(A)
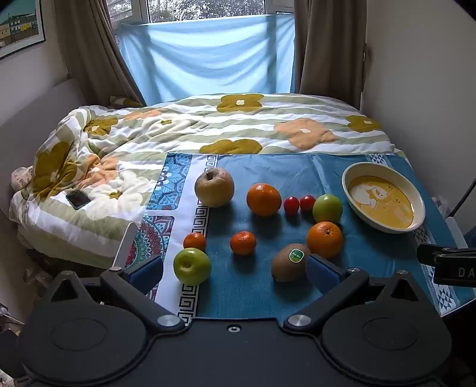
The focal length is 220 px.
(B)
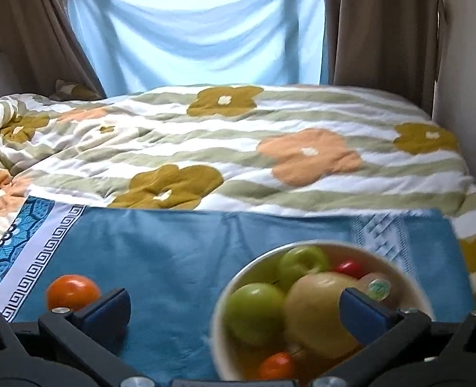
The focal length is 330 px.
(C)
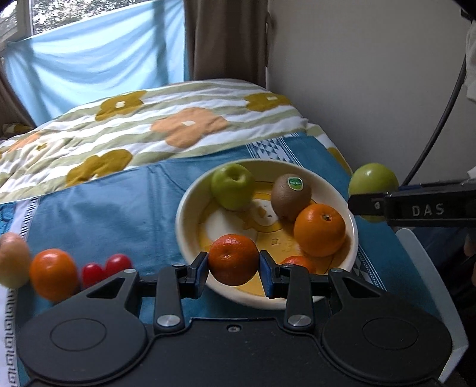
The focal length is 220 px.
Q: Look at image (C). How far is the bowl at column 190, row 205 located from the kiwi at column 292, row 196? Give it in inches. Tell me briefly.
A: My estimate is 4.6 in.
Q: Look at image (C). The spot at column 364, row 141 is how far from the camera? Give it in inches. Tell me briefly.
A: Roughly 31.0 in.
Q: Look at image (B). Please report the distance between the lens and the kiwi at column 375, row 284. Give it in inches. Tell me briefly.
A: Around 10.9 in.
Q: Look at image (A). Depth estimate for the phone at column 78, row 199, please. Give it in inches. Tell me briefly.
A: Its depth is about 29.7 in.
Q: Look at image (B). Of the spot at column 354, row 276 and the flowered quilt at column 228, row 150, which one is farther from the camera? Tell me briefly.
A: Probably the flowered quilt at column 228, row 150.
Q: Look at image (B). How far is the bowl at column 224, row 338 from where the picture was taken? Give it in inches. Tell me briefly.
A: The depth is 10.3 in.
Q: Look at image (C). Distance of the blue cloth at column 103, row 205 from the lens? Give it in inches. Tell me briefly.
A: About 11.2 in from the camera.
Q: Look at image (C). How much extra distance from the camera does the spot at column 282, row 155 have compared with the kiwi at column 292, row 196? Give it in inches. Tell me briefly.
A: It's 4.6 in deeper.
